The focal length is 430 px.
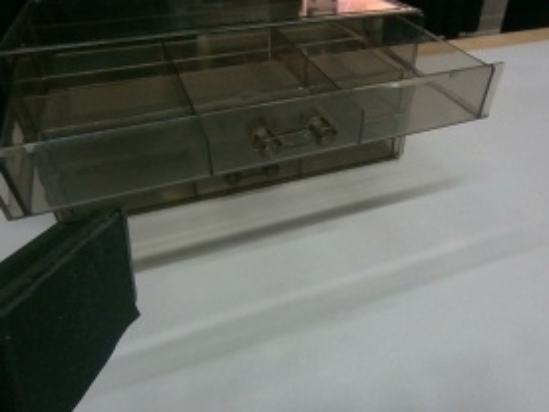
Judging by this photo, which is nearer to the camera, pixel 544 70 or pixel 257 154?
pixel 257 154

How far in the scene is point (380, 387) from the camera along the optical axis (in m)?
0.17

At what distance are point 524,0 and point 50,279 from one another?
65.54 inches

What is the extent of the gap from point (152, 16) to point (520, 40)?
0.54 metres

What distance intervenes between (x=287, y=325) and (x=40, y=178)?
0.12m

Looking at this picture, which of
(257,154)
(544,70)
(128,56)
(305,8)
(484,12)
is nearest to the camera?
(257,154)

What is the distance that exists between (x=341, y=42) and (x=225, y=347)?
19.4 centimetres

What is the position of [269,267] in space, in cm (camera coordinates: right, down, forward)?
(-0.2, 3.3, 23.2)

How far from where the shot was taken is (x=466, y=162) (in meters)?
0.31

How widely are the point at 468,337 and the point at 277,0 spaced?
0.28 metres

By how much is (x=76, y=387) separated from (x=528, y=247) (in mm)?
242

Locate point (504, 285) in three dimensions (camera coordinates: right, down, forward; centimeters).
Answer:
(11.9, 4.1, 21.5)

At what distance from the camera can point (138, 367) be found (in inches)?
7.40

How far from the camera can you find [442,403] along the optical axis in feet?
0.55

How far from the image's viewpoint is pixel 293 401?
173 mm

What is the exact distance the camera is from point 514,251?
0.767ft

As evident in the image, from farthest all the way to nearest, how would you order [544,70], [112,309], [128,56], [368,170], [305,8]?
1. [544,70]
2. [305,8]
3. [368,170]
4. [128,56]
5. [112,309]

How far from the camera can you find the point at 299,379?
18.0cm

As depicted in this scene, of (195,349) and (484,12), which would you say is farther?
(484,12)

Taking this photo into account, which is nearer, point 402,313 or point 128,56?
point 402,313

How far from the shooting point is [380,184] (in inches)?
11.46

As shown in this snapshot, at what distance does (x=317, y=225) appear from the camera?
0.845 feet

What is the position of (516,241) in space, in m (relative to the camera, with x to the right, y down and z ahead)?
(0.141, 0.021, 0.241)
